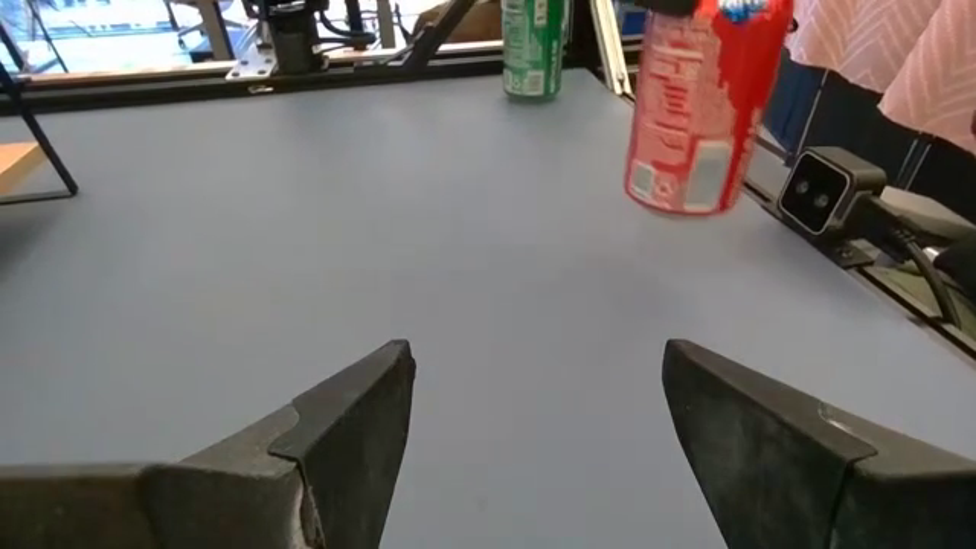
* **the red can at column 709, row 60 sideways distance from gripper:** 93 mm to the right
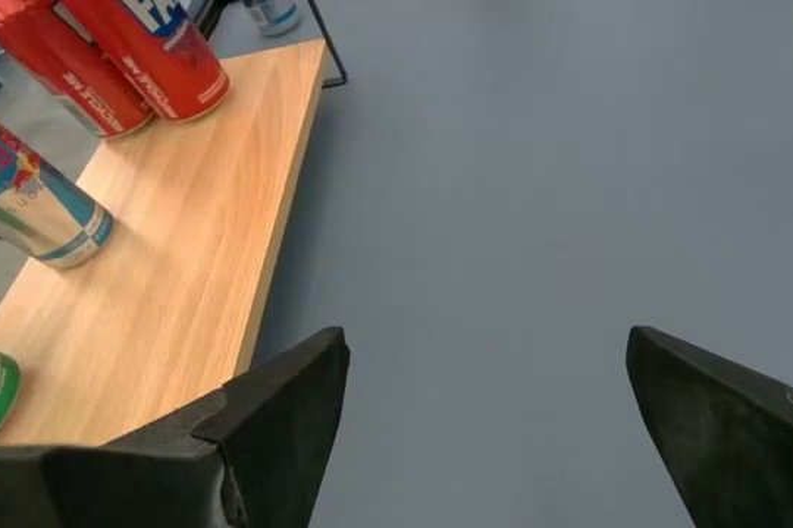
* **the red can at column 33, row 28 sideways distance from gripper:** 295 mm to the left
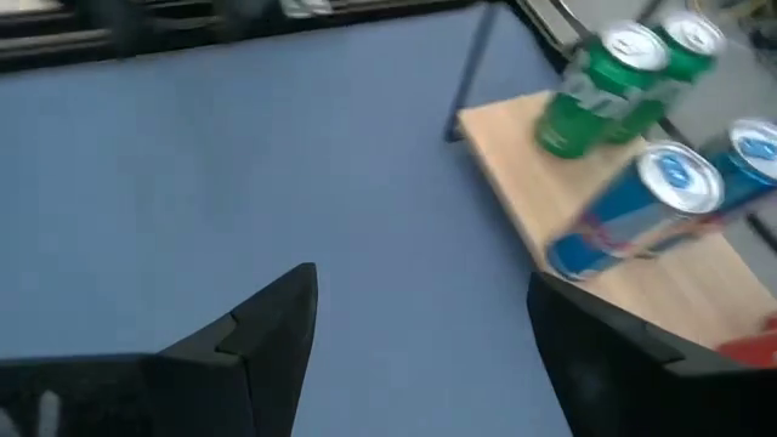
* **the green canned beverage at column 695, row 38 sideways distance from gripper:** 236 mm to the right
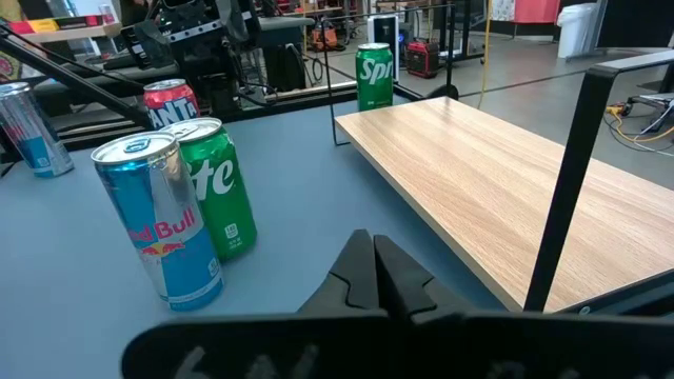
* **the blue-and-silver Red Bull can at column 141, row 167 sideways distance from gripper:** 140 mm to the left
